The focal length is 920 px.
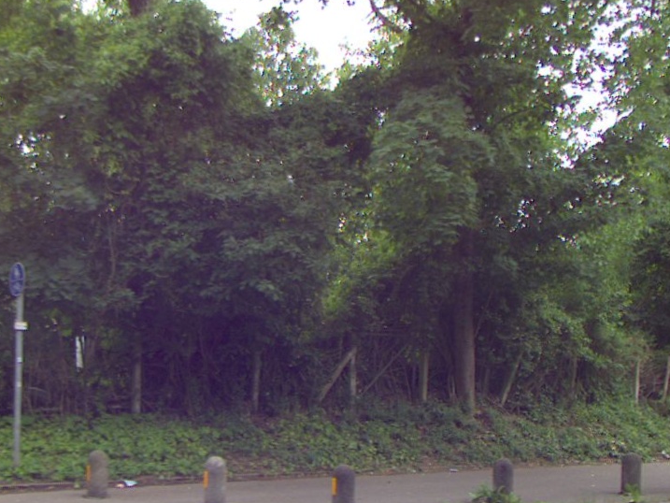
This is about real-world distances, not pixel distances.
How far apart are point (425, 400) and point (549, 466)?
9.22 ft

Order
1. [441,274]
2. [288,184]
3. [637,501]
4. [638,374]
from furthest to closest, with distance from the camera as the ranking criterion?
[638,374] → [441,274] → [288,184] → [637,501]

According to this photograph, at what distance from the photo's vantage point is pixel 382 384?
17.8 metres

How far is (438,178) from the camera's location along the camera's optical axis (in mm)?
12719

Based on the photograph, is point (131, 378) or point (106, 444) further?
point (131, 378)

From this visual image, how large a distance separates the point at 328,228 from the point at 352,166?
3.58 ft

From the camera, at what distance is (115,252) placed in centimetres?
1371

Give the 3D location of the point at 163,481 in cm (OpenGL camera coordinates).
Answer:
(-221, -283, -1151)

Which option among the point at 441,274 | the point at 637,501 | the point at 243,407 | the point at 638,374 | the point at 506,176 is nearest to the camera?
the point at 637,501

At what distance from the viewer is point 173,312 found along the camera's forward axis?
1408 cm

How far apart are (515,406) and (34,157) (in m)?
10.7

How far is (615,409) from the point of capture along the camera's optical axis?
67.3 ft

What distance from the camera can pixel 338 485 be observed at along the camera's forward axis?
9.94 meters

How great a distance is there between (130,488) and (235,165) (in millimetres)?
4945

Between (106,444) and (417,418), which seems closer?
(106,444)

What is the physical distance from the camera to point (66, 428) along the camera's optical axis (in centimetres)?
1279

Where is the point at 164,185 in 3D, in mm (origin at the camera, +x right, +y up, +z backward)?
(-2513, 942, -13540)

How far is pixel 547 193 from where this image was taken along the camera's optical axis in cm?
1734

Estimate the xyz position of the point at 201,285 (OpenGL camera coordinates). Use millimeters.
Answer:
(-1936, -454, -13194)

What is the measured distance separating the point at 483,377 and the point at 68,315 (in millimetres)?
8948

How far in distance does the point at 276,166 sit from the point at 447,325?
6.93 metres

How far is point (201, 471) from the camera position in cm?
1027

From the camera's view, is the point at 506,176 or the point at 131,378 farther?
the point at 506,176
